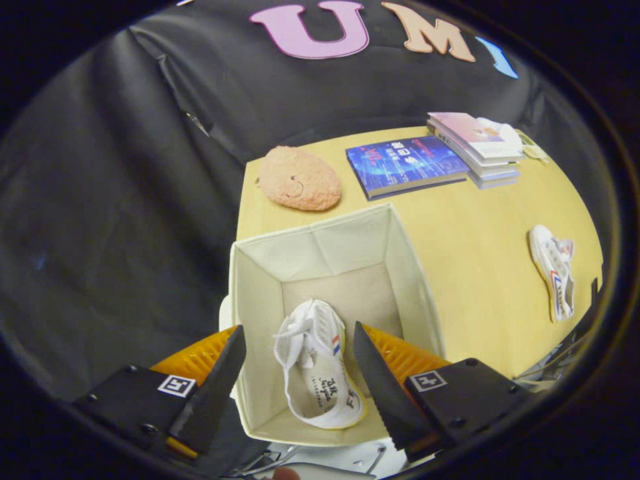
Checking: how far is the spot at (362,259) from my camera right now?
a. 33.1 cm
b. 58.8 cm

a

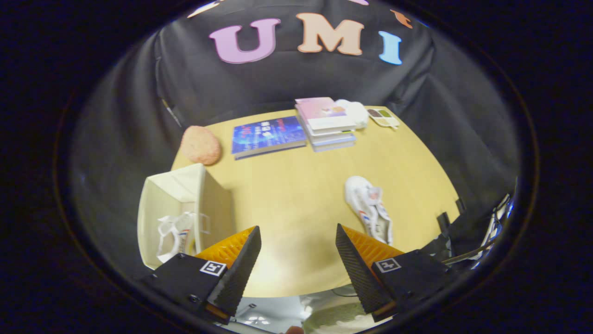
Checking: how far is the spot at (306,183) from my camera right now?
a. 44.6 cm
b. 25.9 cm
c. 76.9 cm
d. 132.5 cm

a

